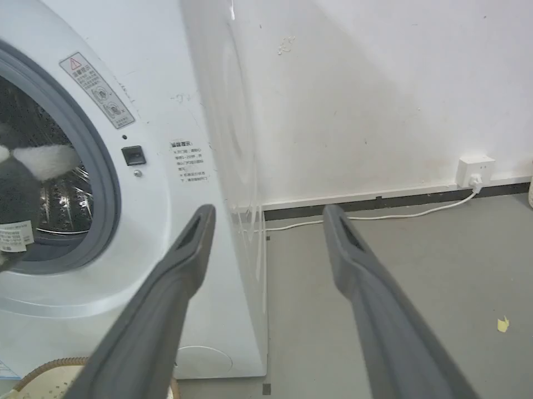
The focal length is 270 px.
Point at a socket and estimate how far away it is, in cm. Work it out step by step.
Position in the image: (478, 164)
Endpoints: (457, 173), (493, 170)
Span in pixels = √((493 − 457)² + (173 − 170)²) = 36 px
Physical span ≈ 11.9 cm
Distance from the camera = focal length × physical span / span in pixels = 270 × 11.9 / 36 = 89.2 cm
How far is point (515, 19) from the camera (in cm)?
68.9
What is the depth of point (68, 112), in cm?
29.6
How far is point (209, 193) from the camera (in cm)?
32.3
